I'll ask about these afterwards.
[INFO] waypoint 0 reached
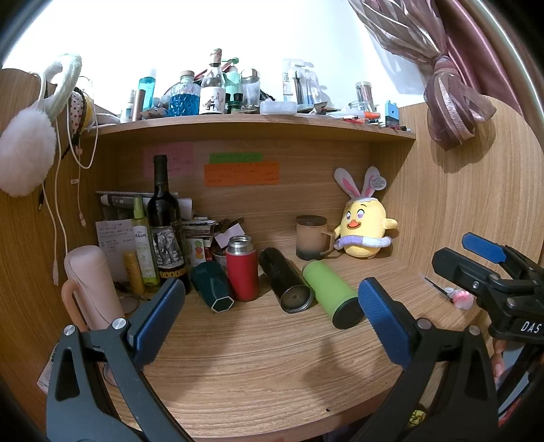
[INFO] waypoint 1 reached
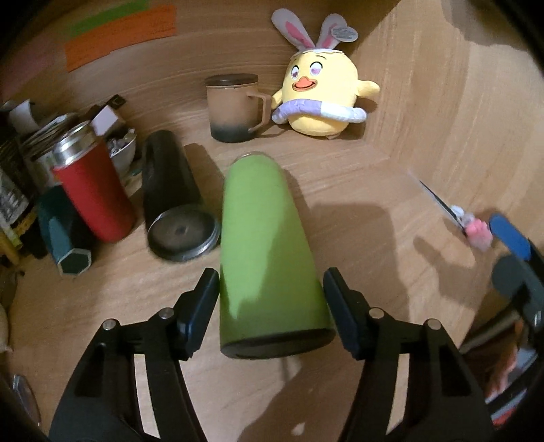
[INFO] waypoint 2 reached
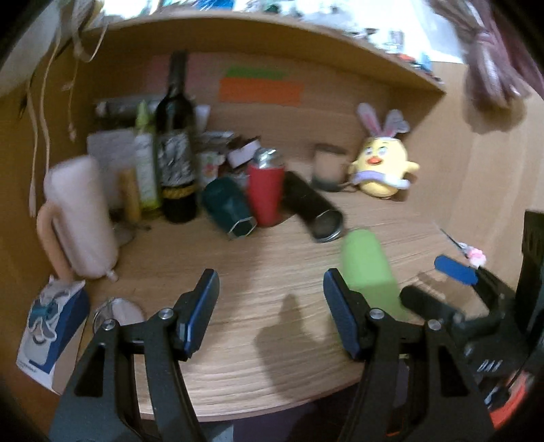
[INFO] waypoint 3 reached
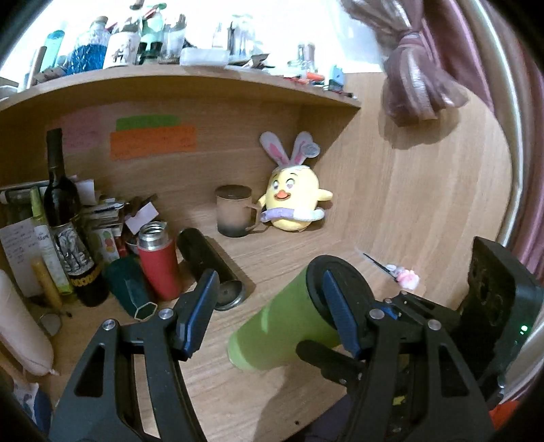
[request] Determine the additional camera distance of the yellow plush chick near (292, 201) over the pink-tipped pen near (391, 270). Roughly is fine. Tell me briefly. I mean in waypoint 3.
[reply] Depth difference is 9 cm.
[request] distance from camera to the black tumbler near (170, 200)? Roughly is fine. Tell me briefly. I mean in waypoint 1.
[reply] The camera is 15 cm from the black tumbler near (170, 200).
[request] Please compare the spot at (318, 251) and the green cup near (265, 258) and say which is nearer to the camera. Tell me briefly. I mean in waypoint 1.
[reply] the green cup near (265, 258)
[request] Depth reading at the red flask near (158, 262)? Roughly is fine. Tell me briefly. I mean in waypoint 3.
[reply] Somewhere near 27 cm.
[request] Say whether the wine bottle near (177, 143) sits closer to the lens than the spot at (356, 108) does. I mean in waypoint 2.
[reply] Yes.
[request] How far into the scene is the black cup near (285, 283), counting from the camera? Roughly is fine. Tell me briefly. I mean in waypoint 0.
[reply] The camera is 37 cm from the black cup near (285, 283).
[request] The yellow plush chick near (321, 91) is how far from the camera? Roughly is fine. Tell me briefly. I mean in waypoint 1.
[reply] Looks like 28 cm.
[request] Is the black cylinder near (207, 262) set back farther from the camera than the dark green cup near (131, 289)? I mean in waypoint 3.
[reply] Yes.
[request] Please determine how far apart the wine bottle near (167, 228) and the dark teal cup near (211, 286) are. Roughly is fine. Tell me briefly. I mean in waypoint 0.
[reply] About 14 cm.
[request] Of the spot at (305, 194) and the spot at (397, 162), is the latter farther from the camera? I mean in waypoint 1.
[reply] Yes.
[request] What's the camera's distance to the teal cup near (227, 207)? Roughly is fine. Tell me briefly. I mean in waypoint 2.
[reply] Maybe 31 cm.
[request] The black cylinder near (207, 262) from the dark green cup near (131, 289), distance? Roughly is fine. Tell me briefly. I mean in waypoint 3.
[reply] About 14 cm.
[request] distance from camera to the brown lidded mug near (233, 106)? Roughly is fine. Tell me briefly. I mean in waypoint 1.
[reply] Estimated at 29 cm.
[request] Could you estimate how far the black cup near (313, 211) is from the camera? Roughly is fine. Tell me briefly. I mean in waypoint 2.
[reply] About 32 cm from the camera.
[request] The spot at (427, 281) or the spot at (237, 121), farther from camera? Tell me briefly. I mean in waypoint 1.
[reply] It would be the spot at (237, 121).
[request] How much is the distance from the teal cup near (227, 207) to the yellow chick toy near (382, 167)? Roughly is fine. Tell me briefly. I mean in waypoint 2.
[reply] I'd say 41 cm.
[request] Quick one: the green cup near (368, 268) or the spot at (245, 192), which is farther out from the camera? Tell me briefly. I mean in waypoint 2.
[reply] My answer is the spot at (245, 192).
